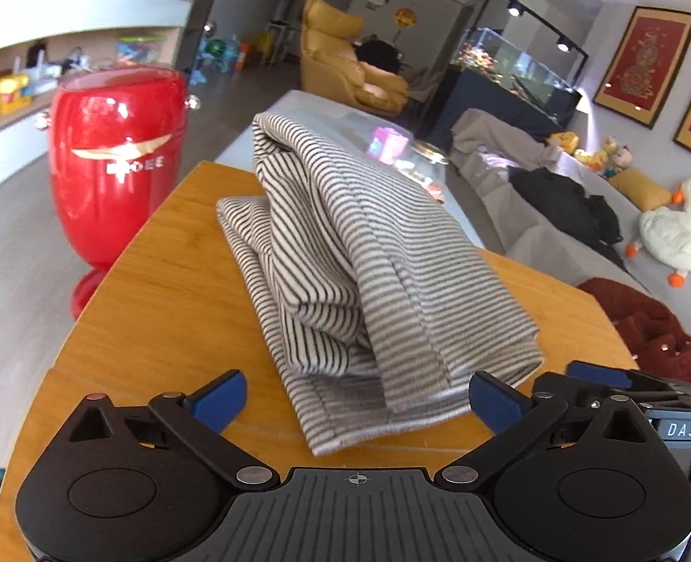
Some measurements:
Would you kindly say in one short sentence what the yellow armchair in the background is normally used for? It is normally used for sitting and relaxing.
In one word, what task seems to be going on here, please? Folding
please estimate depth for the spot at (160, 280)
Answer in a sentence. Looking through the camera, the spot at (160, 280) is about 19.1 cm away.
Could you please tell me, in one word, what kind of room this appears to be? Lounge
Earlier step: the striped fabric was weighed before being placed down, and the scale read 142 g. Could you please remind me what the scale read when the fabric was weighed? It read 142 g.
